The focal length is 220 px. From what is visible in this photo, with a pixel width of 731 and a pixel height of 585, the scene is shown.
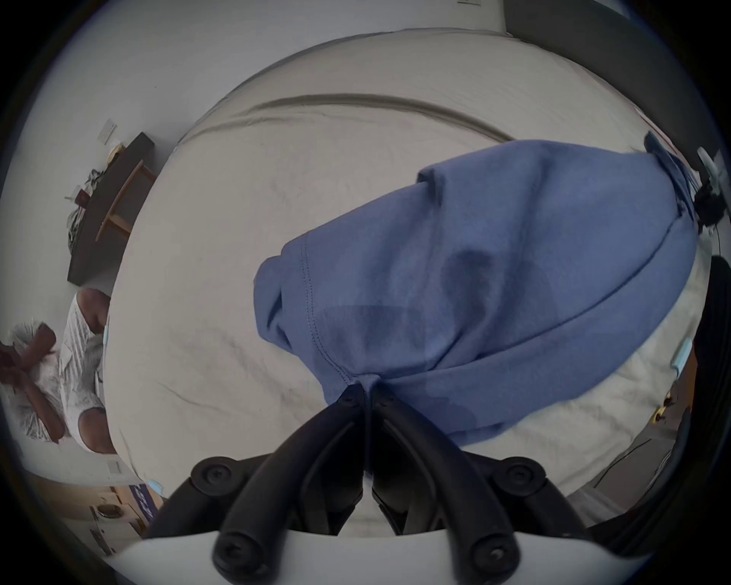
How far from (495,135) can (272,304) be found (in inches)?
9.49

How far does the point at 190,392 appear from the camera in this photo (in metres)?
0.134

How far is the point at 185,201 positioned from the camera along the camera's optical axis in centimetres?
25.1

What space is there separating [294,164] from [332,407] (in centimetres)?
20.9

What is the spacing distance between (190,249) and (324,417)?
24.4cm

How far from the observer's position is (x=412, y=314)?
0.109 metres

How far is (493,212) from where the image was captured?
0.102m

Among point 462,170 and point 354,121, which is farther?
point 354,121

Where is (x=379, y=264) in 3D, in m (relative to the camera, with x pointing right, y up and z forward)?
(0.007, 0.015, 0.114)

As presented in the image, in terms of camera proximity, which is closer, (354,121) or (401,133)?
(401,133)

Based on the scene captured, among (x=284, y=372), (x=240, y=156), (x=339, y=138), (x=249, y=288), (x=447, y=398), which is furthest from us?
(x=240, y=156)

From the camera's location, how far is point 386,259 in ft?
0.375

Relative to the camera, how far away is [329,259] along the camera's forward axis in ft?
0.387

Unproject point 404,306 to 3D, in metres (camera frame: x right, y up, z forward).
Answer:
(0.020, -0.007, 0.110)

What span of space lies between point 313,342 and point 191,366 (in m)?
0.132

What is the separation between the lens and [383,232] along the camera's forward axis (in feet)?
0.378

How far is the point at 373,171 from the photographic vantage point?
150 millimetres

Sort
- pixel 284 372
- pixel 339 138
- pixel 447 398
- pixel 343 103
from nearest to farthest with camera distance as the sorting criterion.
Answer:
pixel 447 398
pixel 284 372
pixel 339 138
pixel 343 103

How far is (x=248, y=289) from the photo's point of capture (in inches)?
5.75

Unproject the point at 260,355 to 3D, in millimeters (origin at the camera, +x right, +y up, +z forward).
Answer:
(-70, -41, 129)

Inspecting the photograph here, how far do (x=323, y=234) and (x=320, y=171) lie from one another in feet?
0.272

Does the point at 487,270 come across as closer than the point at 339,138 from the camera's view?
Yes

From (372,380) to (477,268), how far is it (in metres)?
0.080
